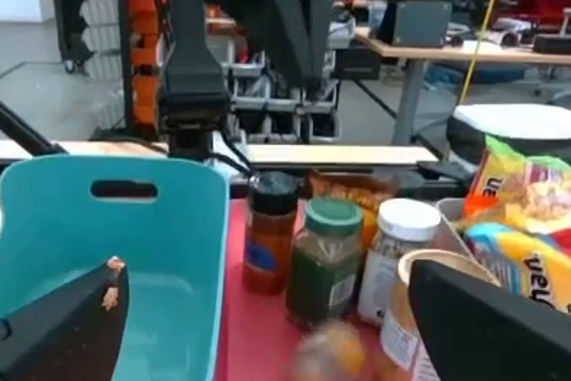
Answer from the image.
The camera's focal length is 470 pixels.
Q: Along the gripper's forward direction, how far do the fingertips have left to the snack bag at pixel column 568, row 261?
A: 13.9 cm.
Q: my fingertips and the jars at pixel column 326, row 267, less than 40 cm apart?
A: Yep.
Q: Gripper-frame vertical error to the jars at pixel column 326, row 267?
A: Down by 12.2 cm.
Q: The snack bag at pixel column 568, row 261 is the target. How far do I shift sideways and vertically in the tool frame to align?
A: Right by 18.6 cm, then down by 7.1 cm.
